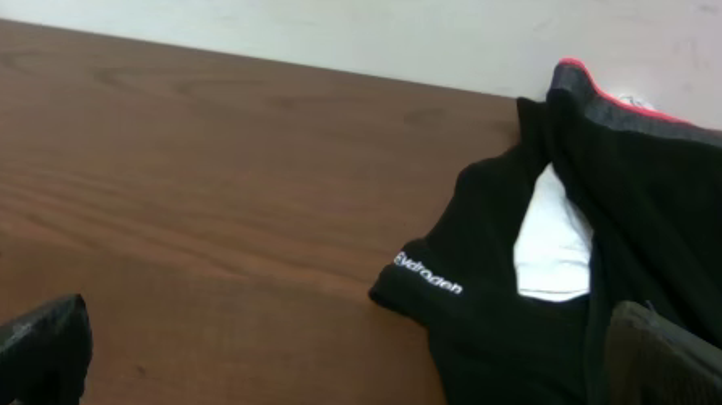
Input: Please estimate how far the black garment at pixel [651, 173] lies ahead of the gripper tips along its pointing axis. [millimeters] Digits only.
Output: 306
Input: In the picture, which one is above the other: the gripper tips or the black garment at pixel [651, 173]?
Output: the black garment at pixel [651, 173]
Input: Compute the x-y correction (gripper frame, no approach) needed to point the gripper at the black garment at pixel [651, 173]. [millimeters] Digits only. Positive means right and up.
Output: (244, -121)
